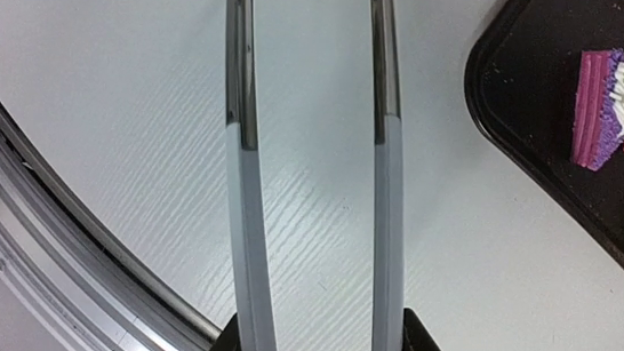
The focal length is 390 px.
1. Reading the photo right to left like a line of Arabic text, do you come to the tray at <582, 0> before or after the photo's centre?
Before
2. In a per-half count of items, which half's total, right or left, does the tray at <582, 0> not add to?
Left
